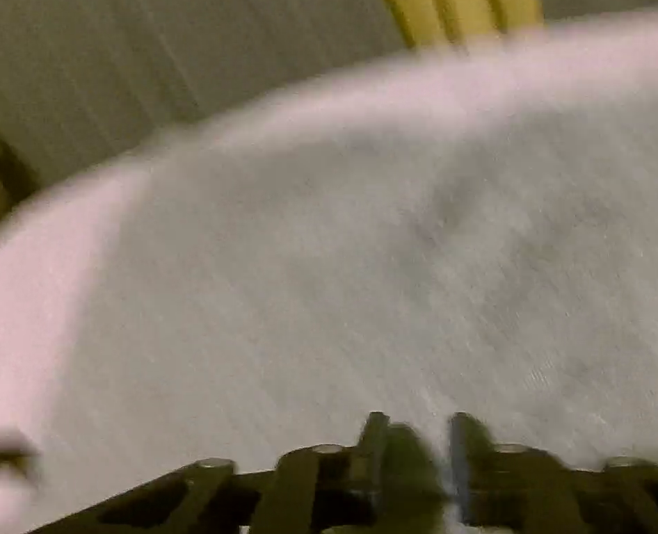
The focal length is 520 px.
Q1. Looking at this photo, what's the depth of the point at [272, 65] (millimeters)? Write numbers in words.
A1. One thousand twelve millimetres

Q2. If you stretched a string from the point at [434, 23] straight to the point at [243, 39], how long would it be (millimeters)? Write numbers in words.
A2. Three hundred eighty-five millimetres

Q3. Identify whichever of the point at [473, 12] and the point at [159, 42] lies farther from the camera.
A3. The point at [159, 42]

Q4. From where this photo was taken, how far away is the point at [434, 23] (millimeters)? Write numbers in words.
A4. Eight hundred ninety-one millimetres

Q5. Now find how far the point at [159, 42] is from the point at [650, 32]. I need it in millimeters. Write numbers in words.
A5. Nine hundred seventy-nine millimetres

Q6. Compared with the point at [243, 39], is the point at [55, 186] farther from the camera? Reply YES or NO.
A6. YES

